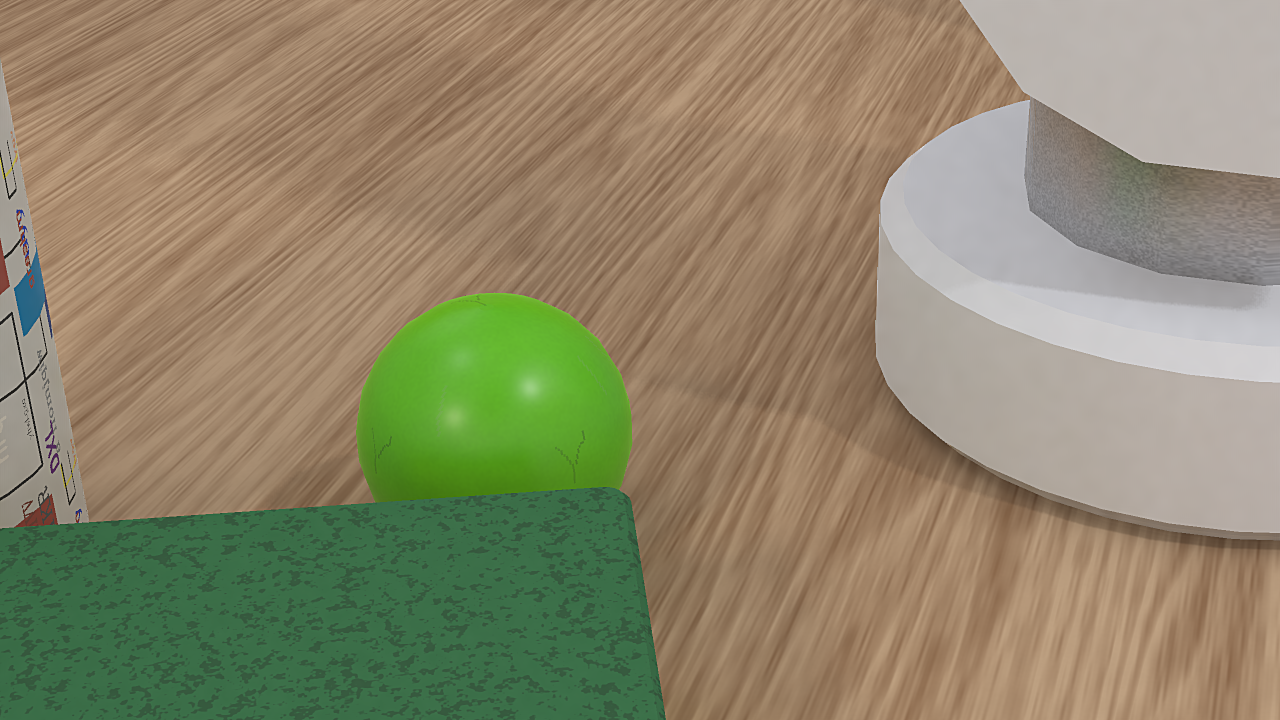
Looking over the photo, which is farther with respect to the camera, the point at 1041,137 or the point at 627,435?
the point at 1041,137

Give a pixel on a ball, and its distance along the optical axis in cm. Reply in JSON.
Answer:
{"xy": [492, 404], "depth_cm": 27.7}

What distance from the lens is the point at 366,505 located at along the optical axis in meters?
0.256

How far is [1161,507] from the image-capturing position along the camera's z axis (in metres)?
0.302

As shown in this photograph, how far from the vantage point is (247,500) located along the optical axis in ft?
1.059

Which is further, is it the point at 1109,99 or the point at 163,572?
the point at 1109,99

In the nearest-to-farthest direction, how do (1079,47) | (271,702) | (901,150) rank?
(271,702)
(1079,47)
(901,150)

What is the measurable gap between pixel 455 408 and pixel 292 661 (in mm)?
61

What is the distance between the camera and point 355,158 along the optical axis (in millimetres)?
458

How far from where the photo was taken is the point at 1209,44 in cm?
27.7

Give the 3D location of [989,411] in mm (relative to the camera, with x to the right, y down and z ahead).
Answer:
(58, 9, 314)

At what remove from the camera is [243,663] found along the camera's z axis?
0.741ft

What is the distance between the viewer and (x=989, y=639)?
0.929 ft

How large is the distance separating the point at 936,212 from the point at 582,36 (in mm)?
221

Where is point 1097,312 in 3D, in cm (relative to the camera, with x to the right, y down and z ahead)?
(7.2, -0.7, 30.0)

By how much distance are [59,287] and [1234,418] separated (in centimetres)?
24.0

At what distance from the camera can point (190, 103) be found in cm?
49.5

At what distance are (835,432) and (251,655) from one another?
0.139 metres
